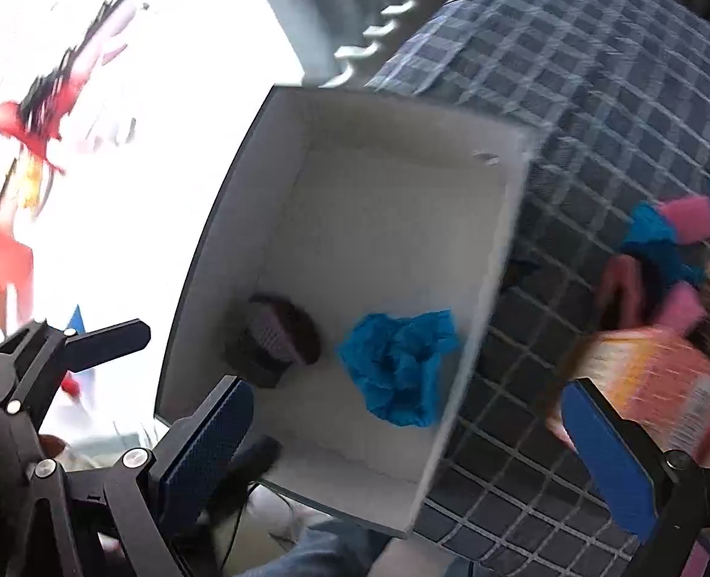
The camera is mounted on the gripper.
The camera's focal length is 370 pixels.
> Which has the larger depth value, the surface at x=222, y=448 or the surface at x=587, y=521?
The surface at x=587, y=521
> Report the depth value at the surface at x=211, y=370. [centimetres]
32.0 centimeters
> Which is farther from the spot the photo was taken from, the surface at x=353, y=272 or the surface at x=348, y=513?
The surface at x=353, y=272
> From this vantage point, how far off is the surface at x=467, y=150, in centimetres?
29.3 centimeters
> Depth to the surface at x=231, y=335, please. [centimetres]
34.0 centimeters
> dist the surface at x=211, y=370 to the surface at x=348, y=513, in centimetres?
17.8 centimeters
